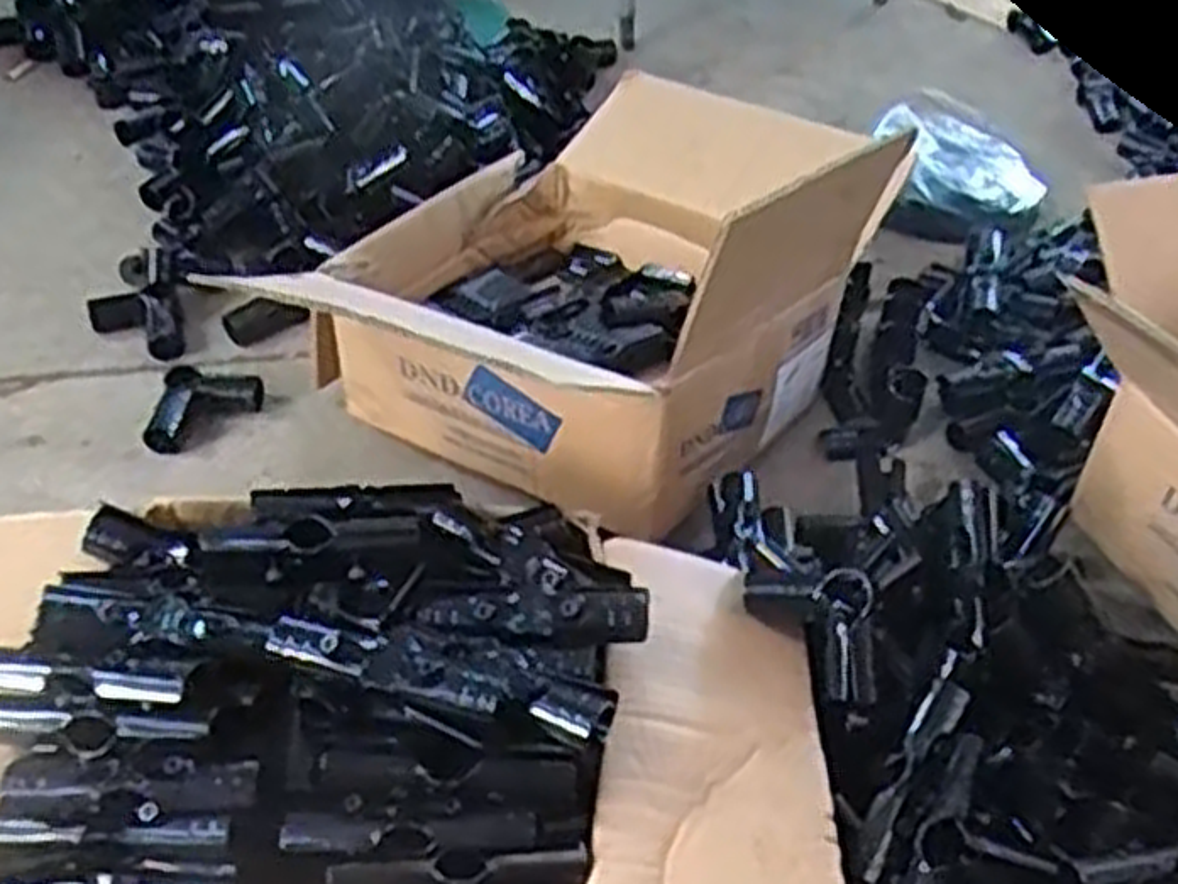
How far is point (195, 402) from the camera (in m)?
1.021
